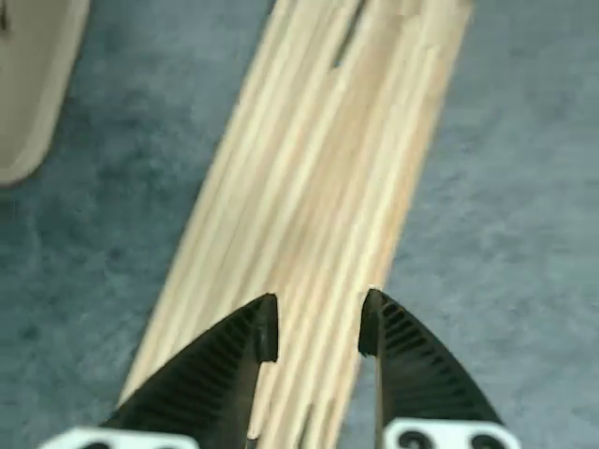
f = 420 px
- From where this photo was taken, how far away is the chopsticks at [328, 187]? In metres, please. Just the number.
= 0.163
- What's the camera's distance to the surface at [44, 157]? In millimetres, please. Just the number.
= 159
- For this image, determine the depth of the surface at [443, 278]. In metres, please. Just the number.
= 0.167
